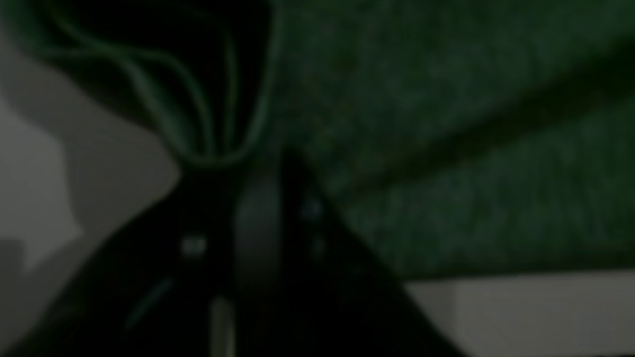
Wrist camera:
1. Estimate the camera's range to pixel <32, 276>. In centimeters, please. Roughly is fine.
12 centimeters
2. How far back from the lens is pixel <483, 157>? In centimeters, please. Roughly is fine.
13 centimeters
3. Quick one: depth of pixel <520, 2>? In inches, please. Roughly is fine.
5 inches
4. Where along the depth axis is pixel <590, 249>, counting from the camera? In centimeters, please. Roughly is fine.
14 centimeters
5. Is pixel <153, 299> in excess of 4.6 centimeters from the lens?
yep
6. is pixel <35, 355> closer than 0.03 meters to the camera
nope
